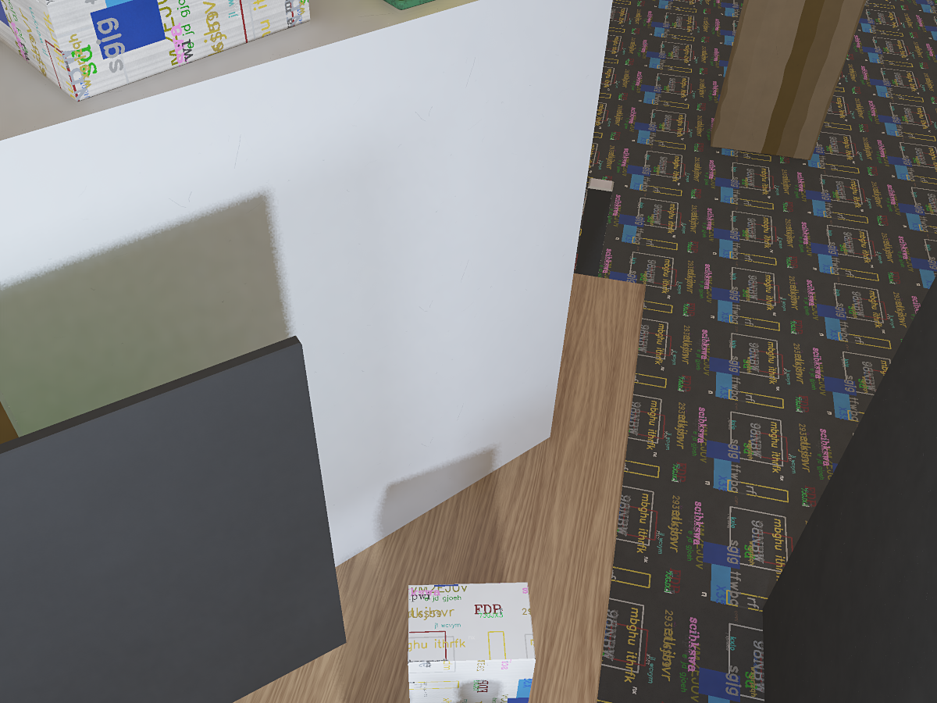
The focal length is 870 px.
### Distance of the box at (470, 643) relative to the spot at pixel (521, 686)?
approx. 6 cm

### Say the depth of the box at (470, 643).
approx. 66 cm

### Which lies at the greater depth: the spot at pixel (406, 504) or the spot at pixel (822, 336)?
the spot at pixel (822, 336)

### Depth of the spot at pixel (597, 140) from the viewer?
approx. 296 cm

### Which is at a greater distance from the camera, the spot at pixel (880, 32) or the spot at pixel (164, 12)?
the spot at pixel (880, 32)

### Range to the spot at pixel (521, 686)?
approx. 68 cm

